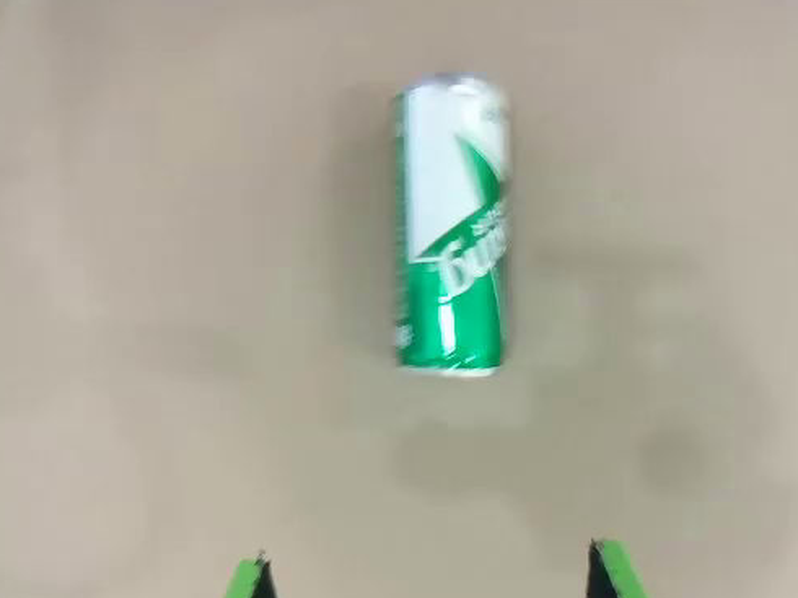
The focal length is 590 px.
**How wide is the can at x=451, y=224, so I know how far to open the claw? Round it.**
2 inches

